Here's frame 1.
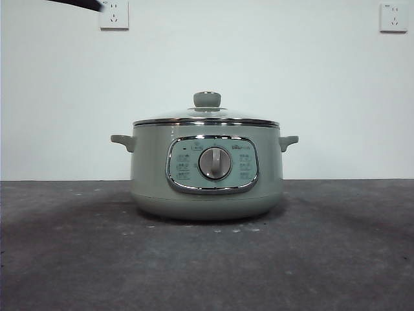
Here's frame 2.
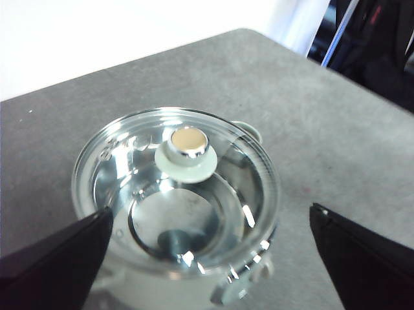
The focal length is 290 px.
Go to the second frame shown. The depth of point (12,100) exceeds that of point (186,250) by 6.9 inches.
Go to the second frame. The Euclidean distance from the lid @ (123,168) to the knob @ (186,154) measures 4.9 inches.
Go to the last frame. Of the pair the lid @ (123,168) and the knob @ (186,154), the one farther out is the lid.
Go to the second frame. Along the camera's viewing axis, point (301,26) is 53.3 inches out.
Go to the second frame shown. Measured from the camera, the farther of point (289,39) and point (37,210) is point (289,39).
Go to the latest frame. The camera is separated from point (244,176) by 16.7 inches.
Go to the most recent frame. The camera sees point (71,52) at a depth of 24.7 inches.
